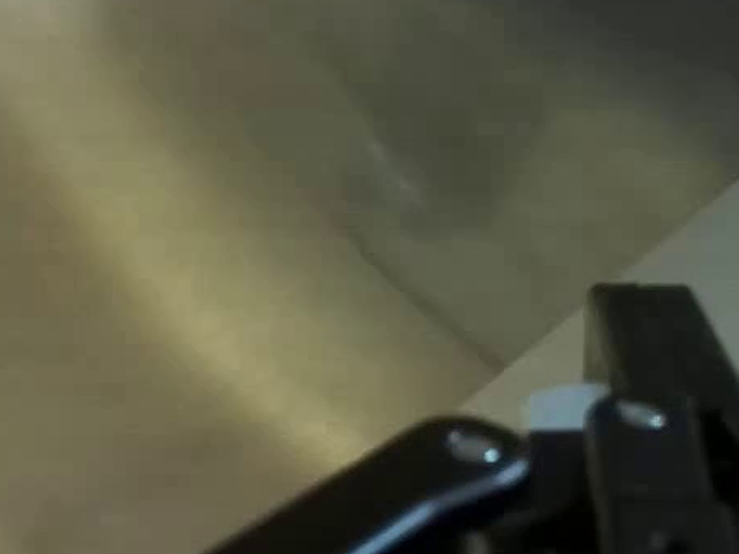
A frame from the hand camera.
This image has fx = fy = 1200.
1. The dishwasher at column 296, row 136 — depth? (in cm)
About 31.2 cm from the camera.
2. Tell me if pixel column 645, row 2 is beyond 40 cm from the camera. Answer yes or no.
no
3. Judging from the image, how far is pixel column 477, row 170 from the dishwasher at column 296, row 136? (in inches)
It comes to 2.3 in.
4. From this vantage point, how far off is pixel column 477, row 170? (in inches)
Roughly 10.8 in from the viewpoint.
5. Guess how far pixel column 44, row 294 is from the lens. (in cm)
Pixel column 44, row 294 sits about 31.8 cm away.
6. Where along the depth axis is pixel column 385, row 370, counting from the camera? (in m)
Somewhere near 0.250 m.
